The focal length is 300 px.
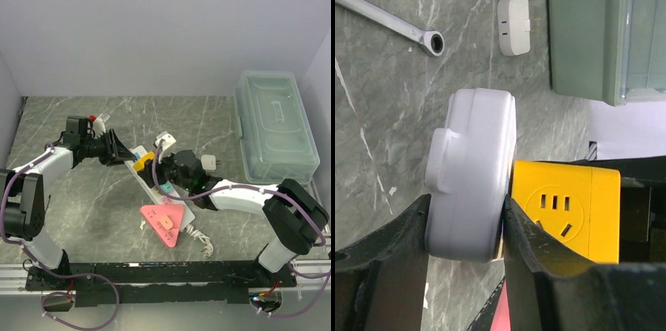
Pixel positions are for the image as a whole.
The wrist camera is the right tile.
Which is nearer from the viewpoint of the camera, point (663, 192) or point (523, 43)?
point (663, 192)

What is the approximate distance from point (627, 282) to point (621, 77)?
45.4 cm

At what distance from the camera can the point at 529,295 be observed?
0.205 ft

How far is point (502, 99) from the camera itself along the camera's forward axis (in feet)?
0.431

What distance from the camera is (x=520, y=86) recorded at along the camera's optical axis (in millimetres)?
422

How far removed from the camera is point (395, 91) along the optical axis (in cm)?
24.2

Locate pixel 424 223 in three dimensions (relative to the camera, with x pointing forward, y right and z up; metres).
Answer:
(0.116, -0.030, -0.023)

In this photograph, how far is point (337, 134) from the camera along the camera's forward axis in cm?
20.4

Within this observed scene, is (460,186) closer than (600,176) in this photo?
Yes

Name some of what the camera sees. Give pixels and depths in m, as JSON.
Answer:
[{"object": "socket", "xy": [472, 172], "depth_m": 0.124}, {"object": "small white charger", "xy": [513, 26], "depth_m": 0.355}]

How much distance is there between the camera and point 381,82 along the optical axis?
0.228 meters

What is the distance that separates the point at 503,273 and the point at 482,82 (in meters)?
0.302

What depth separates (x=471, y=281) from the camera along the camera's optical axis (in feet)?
1.298

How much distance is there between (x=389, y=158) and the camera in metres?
0.247

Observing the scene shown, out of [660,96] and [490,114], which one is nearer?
[490,114]

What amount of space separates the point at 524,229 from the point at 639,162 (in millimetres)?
131

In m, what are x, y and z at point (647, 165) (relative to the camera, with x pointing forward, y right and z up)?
(0.197, 0.094, 0.000)

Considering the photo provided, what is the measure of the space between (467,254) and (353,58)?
0.550ft
